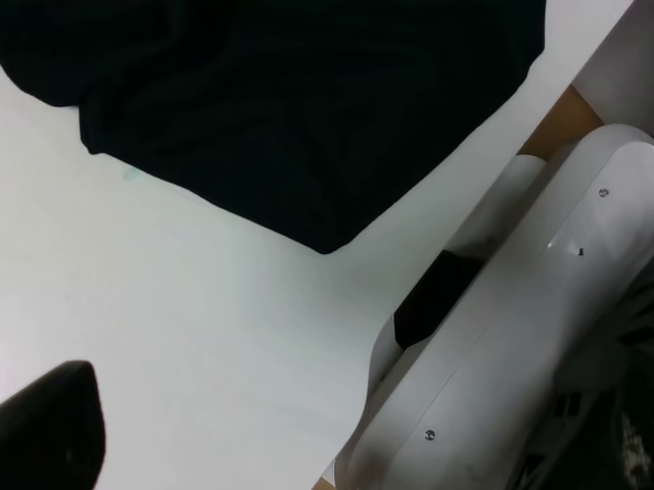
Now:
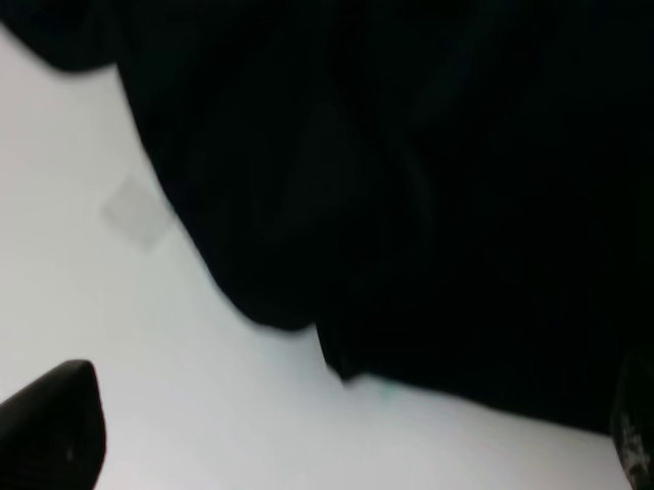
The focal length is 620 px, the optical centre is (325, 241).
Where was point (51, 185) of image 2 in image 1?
out of view
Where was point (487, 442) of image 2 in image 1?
[207, 234]
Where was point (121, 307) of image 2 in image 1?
out of view
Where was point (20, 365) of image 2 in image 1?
out of view
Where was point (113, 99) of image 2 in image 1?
out of view
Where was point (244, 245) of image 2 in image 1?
[27, 26]
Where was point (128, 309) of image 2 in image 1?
out of view
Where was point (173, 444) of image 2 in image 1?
out of view
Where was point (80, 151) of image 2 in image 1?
out of view
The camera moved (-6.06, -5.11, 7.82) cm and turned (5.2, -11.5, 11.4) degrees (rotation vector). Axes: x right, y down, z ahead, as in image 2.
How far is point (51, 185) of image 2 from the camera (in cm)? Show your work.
Match in image 1: out of view, so can't triangulate
Estimated depth ≈ 27.2 cm
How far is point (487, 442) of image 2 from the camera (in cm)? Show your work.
Match in image 1: (207, 234)
Lens distortion: small
Without the rotation = (207, 234) rotated by (-5.2, 11.5, -11.4) degrees = (338, 301)
Parallax in x = 338 − 487 = -149 px
Pixels from centre = 338 − 325 = 13 px
Depth = (focal length × move right − pixels from centre × move ahead) / parallax = (620 × (-6.06) − 13 × 7.82) / (-149) = (-3757.2 − 101.66) / (-149) = -3858.86 / (-149) = 25.9 cm
